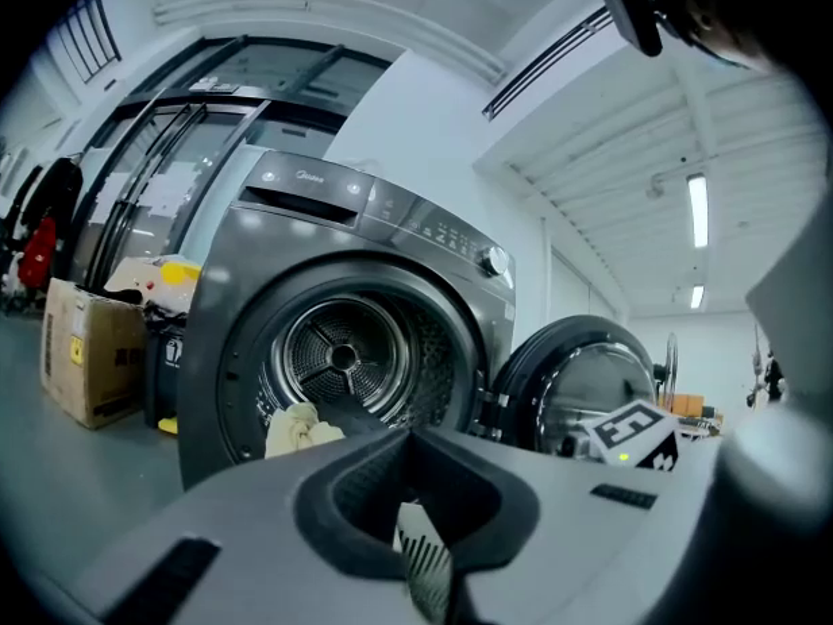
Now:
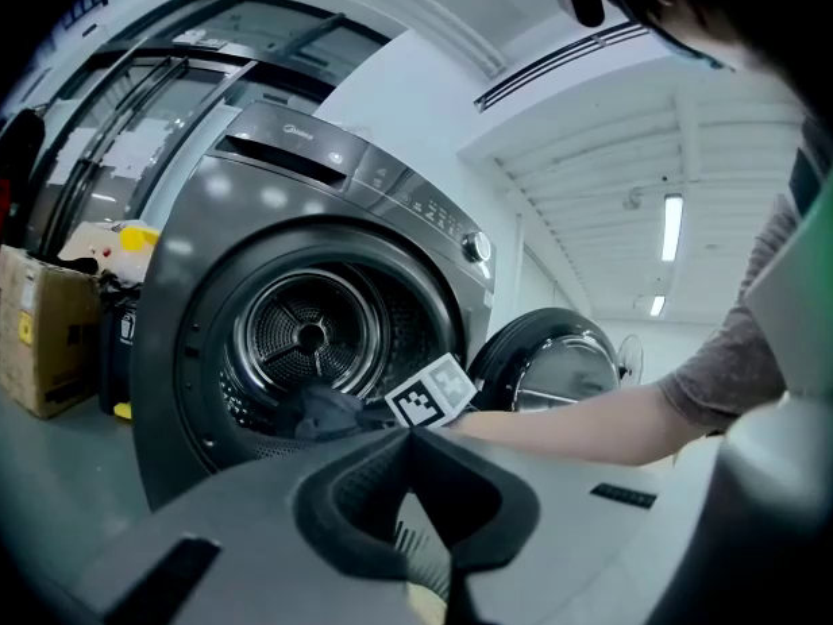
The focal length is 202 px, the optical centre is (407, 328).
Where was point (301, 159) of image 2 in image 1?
[315, 202]
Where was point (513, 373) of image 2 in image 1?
[539, 386]
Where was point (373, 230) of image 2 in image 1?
[388, 259]
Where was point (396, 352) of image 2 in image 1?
[425, 369]
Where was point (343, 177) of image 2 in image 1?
[354, 214]
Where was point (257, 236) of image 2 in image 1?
[285, 275]
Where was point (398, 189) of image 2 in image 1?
[411, 218]
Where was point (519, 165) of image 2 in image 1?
[536, 168]
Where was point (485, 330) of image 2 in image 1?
[509, 343]
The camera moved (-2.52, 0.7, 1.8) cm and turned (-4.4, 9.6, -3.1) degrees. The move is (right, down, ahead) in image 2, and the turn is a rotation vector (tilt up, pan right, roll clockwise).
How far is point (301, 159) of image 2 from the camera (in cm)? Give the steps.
Same point in image 1: (315, 202)
Lens distortion: too large to triangulate
Depth by eye ≈ 21.0 cm
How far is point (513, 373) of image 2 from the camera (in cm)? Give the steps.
Same point in image 1: (539, 386)
Lens distortion: too large to triangulate
Depth by eye ≈ 36.2 cm
